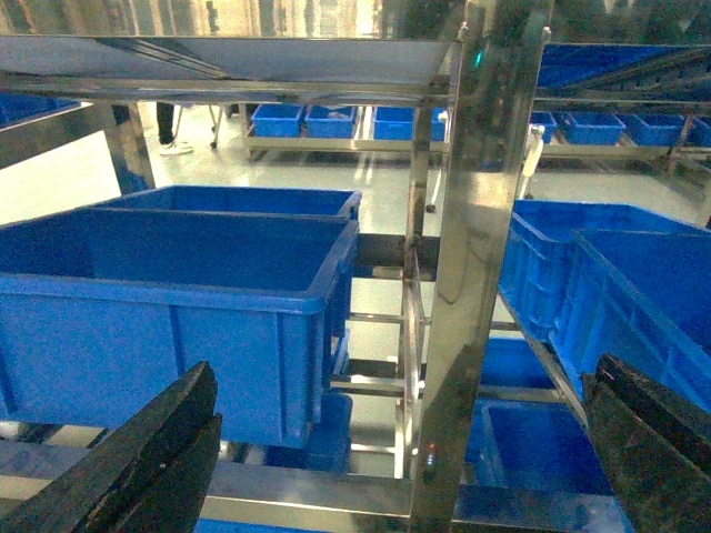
The separation between the fingertips and the deep blue crate at (117, 299) measures 374 millimetres.
